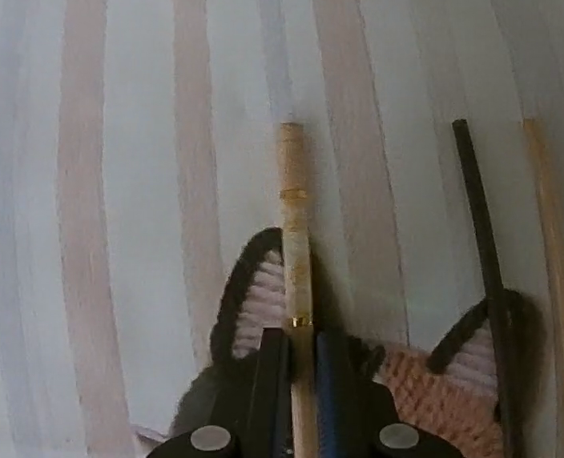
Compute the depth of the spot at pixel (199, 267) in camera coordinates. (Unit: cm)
Roughly 13.4 cm
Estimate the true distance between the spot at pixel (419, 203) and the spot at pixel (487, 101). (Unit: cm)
Roughly 3.9 cm
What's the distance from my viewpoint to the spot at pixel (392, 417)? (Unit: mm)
Roughly 86 mm
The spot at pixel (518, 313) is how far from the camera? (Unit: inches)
Roughly 5.1 in
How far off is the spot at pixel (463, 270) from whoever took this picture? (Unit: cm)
Roughly 13.0 cm
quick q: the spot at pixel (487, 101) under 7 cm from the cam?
No
